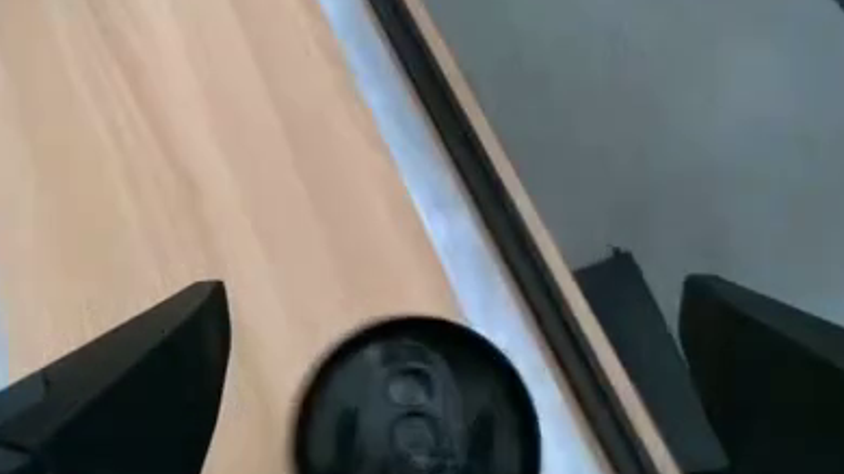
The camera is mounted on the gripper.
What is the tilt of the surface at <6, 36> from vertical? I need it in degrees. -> 88°
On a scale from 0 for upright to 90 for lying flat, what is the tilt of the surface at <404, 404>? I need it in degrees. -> 84°
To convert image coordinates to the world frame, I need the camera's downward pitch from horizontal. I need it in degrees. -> 70°
